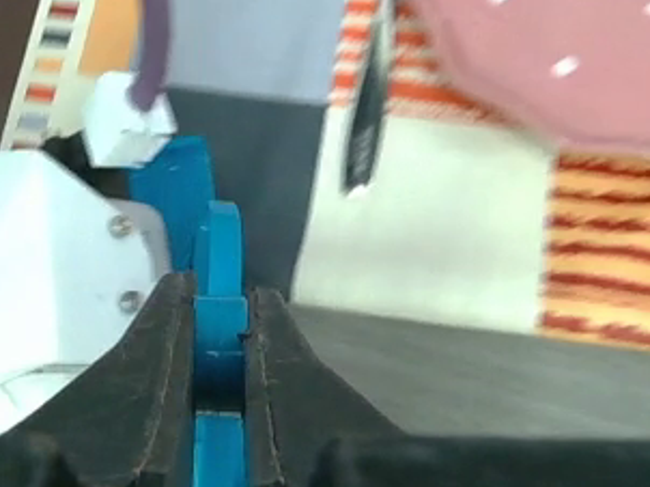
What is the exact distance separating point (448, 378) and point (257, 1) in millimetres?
180

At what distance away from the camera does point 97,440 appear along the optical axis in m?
0.079

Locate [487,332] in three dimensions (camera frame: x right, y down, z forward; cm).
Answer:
(6.0, 3.3, 32.8)

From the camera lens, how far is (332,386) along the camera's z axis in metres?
0.098

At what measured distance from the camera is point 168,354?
107mm

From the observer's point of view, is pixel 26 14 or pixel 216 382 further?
pixel 26 14

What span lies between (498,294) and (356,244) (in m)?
0.057

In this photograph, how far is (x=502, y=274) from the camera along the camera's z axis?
12.89 inches

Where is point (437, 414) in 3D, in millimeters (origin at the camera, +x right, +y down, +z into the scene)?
(41, 63, 323)

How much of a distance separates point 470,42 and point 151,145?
0.595 ft

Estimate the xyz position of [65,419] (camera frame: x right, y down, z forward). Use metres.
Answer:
(-0.027, 0.018, 0.085)

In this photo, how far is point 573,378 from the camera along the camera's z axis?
12.71 inches

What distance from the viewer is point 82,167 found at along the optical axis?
0.209 metres

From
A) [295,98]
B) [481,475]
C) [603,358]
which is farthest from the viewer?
[295,98]

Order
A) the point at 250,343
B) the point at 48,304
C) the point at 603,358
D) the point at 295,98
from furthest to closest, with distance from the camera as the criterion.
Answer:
the point at 295,98 → the point at 603,358 → the point at 48,304 → the point at 250,343

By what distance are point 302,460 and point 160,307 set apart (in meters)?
0.058

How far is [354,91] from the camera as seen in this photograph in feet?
1.157

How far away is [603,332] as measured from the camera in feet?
1.036

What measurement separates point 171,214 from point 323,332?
0.115 meters

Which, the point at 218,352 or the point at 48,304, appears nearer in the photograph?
the point at 218,352

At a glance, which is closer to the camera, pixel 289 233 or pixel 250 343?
pixel 250 343

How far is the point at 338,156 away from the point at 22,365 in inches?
7.39

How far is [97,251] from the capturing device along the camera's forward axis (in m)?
0.200
